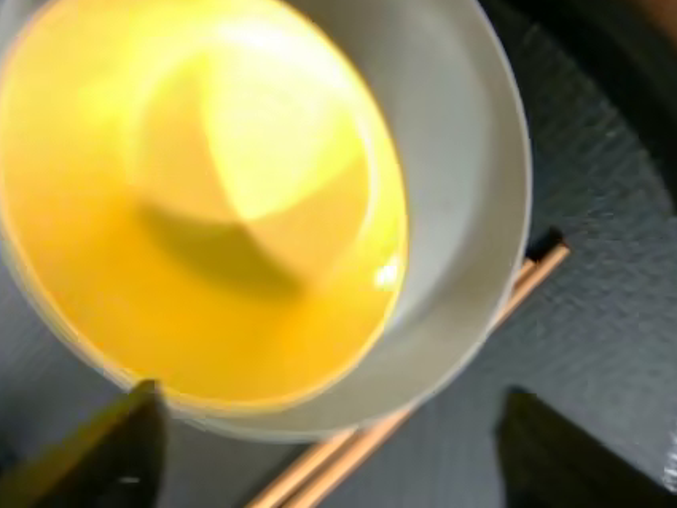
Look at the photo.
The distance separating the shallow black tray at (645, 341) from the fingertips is 5 inches.
